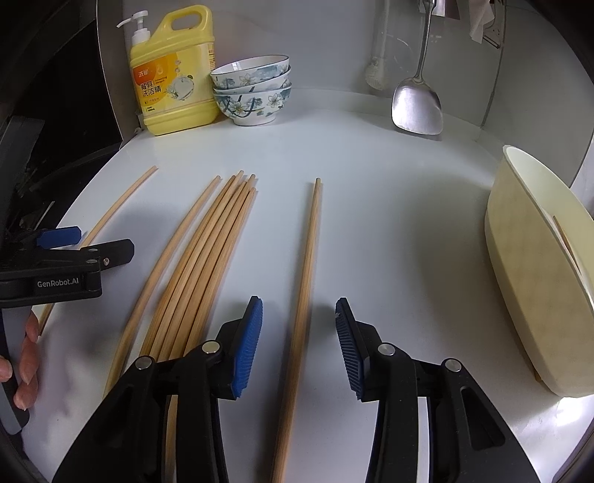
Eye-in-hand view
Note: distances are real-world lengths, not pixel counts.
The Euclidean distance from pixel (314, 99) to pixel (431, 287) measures 14 inches.
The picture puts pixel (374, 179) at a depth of 8 inches.
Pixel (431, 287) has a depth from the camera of 5 inches.
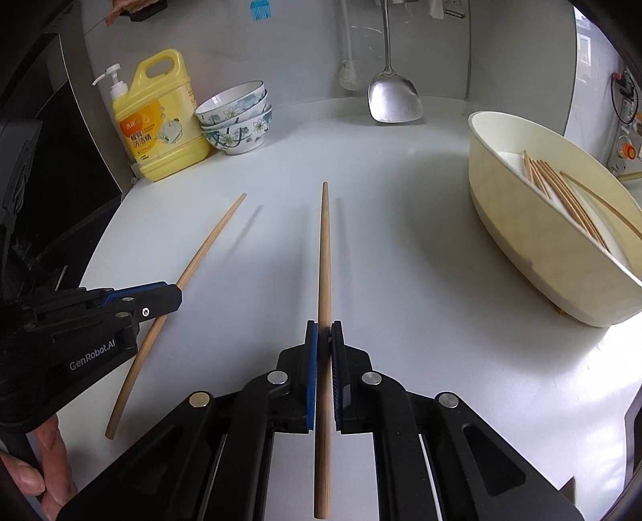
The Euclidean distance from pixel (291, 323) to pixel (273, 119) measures 16 inches.
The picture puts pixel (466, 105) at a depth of 15 inches.
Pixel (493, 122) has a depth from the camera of 8 inches.
